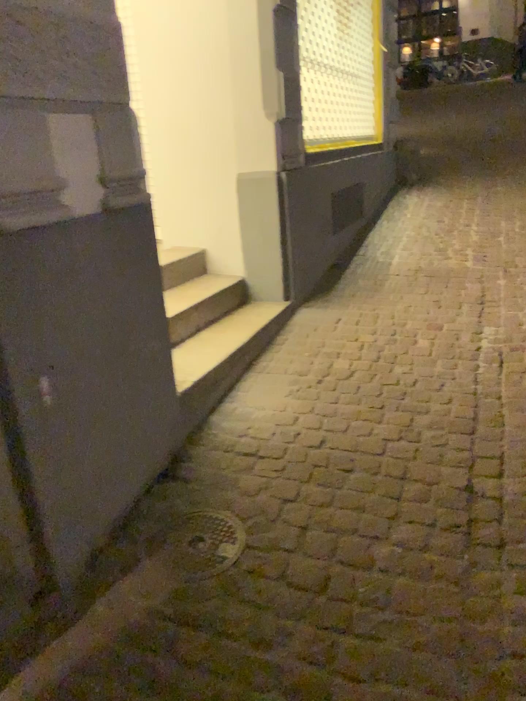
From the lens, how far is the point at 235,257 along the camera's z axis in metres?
3.51

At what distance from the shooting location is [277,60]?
123 inches

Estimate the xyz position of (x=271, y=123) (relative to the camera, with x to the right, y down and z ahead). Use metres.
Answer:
(0.05, -1.21, 3.18)

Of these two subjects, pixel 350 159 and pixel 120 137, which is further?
pixel 350 159

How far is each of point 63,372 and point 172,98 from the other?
2.38 m

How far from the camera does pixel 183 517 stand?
1892mm

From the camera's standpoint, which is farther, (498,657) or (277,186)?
(277,186)

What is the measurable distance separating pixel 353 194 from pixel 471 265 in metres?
1.18

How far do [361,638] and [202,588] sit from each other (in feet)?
1.48

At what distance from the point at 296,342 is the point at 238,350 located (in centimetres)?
40

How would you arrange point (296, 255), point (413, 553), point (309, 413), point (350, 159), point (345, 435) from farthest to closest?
point (350, 159), point (296, 255), point (309, 413), point (345, 435), point (413, 553)

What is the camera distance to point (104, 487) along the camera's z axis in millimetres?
1792

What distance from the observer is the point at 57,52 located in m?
1.46

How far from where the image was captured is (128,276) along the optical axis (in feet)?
6.12

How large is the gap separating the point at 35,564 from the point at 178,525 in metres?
0.44

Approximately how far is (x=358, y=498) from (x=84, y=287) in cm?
110

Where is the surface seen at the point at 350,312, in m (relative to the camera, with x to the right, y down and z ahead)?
(0.52, -0.18, 3.38)

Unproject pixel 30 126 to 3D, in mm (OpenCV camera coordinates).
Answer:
(-560, -525, 1402)

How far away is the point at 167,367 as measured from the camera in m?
2.13

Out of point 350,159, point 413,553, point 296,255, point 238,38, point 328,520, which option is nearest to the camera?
point 413,553

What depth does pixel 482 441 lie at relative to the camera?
217 cm

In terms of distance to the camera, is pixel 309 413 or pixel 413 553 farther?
pixel 309 413

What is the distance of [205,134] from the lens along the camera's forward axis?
11.1 ft
